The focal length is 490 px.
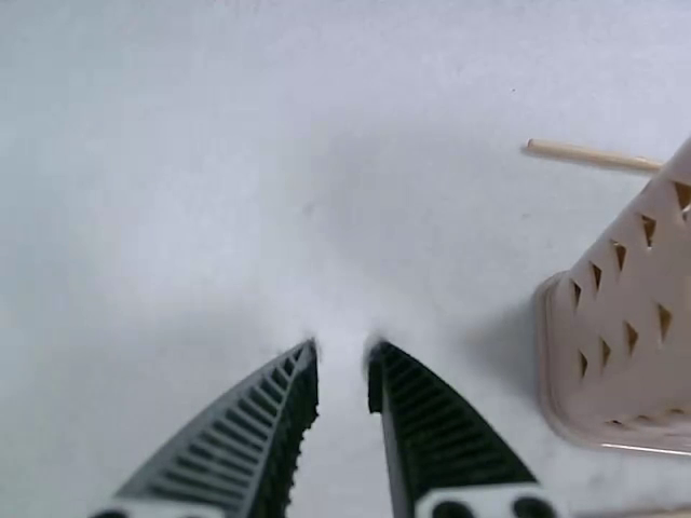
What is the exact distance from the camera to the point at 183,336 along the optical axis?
200 mm

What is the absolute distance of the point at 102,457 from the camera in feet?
0.606

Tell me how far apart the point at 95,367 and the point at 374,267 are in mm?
120

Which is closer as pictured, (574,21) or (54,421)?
(54,421)

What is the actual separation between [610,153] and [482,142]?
0.061 m

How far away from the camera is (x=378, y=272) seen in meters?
0.215

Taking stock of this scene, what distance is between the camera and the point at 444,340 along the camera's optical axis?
20.6 cm

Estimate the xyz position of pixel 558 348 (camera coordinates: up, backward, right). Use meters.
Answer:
(-0.037, -0.190, 0.086)

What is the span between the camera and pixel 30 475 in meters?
0.183

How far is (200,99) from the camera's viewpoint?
241mm

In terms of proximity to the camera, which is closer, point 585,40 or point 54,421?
point 54,421

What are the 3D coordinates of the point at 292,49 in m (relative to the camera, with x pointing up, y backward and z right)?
(0.105, -0.255, -0.022)

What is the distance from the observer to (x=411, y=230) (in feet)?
0.727

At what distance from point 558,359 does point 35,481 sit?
20.2 cm

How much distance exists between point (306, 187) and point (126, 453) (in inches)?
5.16

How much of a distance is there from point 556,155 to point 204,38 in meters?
0.185

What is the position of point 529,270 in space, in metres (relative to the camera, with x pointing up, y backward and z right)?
(-0.008, -0.216, 0.086)

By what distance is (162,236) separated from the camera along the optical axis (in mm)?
218

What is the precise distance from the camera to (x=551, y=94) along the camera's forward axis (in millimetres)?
247

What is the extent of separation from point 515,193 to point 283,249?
0.361 ft
